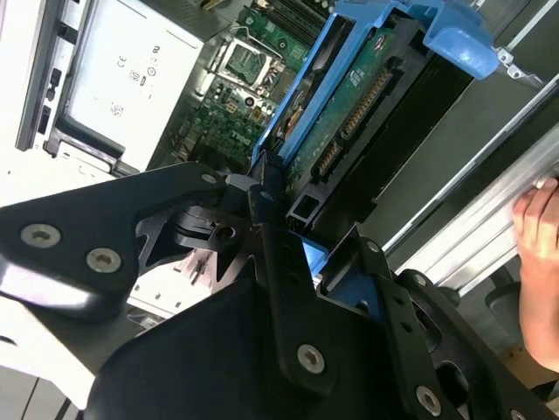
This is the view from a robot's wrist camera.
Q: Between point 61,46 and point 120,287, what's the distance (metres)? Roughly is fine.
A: Close to 0.26 m.
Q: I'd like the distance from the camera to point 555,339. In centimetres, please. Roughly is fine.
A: Estimated at 62 cm.
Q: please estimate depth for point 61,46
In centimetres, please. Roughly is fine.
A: 25 cm, roughly.
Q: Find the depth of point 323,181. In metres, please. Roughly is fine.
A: Approximately 0.13 m.
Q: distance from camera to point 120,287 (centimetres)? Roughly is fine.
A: Estimated at 7 cm.
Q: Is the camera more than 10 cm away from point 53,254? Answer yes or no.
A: No.
